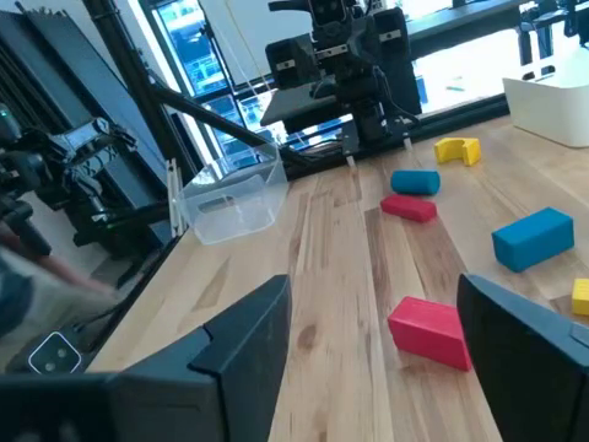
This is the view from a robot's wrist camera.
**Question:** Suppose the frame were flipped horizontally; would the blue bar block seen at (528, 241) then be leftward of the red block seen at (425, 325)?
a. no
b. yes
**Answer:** b. yes

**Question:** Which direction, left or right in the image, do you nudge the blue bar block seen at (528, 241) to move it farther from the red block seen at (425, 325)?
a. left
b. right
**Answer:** b. right

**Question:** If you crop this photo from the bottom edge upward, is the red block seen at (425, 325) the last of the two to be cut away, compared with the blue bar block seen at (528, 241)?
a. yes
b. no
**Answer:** b. no

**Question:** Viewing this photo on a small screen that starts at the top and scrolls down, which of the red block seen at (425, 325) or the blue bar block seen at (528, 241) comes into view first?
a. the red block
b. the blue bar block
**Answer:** b. the blue bar block

